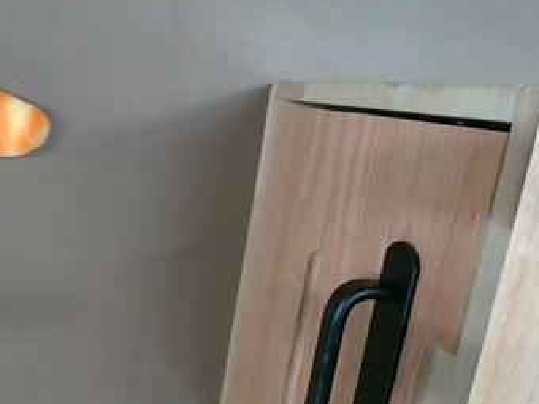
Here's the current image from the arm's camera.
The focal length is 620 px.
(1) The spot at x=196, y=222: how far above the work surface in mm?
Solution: Its height is 0 mm.
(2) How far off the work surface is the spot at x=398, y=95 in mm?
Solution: Its height is 223 mm.
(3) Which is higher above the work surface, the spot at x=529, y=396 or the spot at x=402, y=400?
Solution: It's the spot at x=529, y=396.
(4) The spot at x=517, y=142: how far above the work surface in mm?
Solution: Its height is 321 mm.
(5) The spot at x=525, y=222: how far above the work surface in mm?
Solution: It's 330 mm up.
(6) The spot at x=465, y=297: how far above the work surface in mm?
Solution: Its height is 310 mm.
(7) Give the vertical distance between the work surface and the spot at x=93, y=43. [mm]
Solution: It's 0 mm up.
